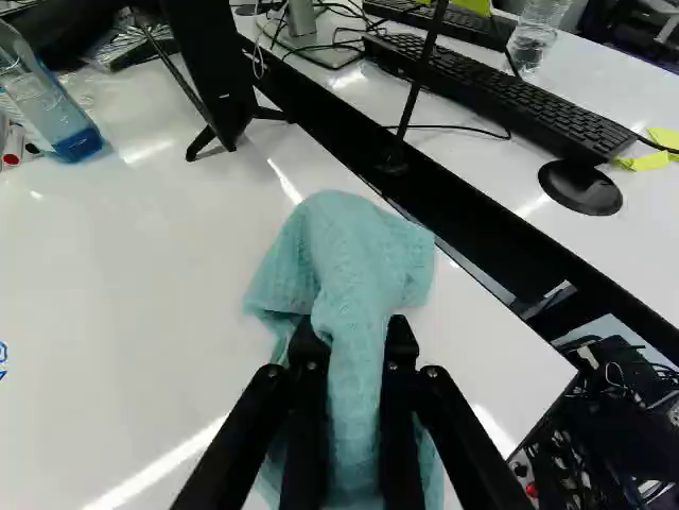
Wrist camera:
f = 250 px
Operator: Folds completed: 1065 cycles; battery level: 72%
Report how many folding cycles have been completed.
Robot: 1065 folding cycles have been completed.
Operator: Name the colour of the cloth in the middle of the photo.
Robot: Light teal
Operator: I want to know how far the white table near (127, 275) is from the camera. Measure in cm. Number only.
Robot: 23.2
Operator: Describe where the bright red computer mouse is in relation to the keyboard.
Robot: The mouse near the end of the keyboard is black, not red.
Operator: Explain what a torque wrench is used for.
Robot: A torque wrench is used to tighten bolts or nuts to a specific torque.
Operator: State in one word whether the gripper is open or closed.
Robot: Closed
